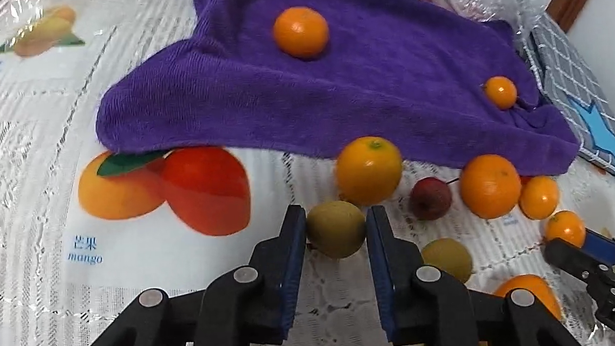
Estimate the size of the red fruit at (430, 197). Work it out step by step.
Physical size ≈ 2.4 cm
Endpoints: (430, 177), (430, 221)
Size in the image = 221 − 177 = 44 px
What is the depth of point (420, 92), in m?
0.249
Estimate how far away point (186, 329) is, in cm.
6.3
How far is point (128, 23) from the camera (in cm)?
19.2
